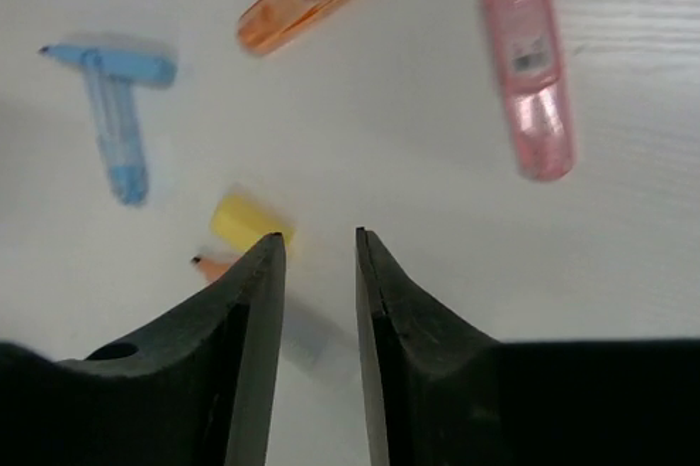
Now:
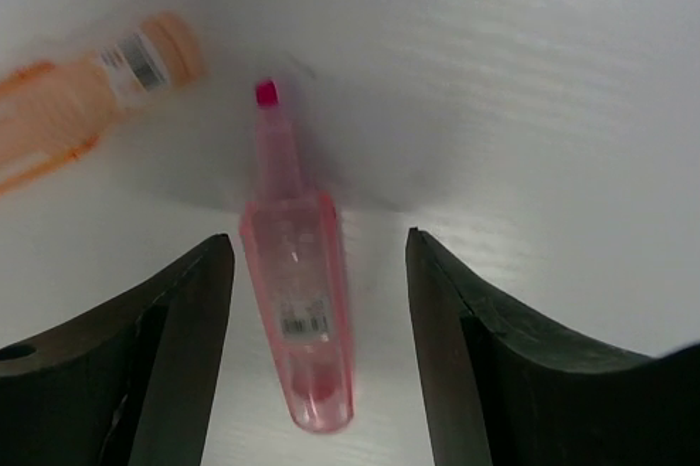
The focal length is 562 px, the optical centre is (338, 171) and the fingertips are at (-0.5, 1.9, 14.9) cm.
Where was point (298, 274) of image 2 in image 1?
[524, 19]
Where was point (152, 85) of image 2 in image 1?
out of view
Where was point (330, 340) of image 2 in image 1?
[550, 72]
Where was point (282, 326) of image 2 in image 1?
[513, 65]
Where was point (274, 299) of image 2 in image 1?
[506, 44]
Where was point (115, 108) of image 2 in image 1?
out of view
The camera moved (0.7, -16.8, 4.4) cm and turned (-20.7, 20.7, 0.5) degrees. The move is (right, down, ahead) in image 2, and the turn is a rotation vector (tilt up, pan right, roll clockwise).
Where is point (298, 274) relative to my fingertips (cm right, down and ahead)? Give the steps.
Match in image 1: (524, 19)
Lens distortion: small
With the camera's turn undone = (524, 19) rotated by (20.7, -20.7, -0.5) degrees = (324, -220)
Shift in y = -220 - 274 = -494 px
Pixels from centre = -220 - 171 = -391 px
Depth = (focal length * move down - pixels from centre * move ahead) / shift = (562 * (-16.8) - (-391) * 4.4) / (-494) = (-9441.6 - (-1720.4)) / (-494) = -7721.2 / (-494) = 15.6 cm
Right of the camera = (x - centre x) * depth / focal length = (298 - 338) * 15.6 / 562 = -1.1 cm
Down from the camera = (y - centre y) * depth / focal length = (274 - 171) * 15.6 / 562 = 2.9 cm
From the fingertips = (right, down, depth) - fingertips = (-1.1, 2.9, 15.6) - (-0.5, 1.9, 14.9) = (-0.6, 1.0, 0.7) cm
Between the fingers? maybe
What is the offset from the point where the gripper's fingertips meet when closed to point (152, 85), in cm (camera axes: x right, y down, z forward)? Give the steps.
Match in image 1: out of view, so can't triangulate
Depth ~ 13.3 cm
Right of the camera = (x - centre x) * depth / focal length = (152 - 338) * 13.3 / 562 = -4.4 cm
Down from the camera = (y - centre y) * depth / focal length = (85 - 171) * 13.3 / 562 = -2.0 cm
From the fingertips = (right, down, depth) - fingertips = (-4.4, -2.0, 13.3) - (-0.5, 1.9, 14.9) = (-3.9, -3.9, -1.6) cm
Between the fingers? no
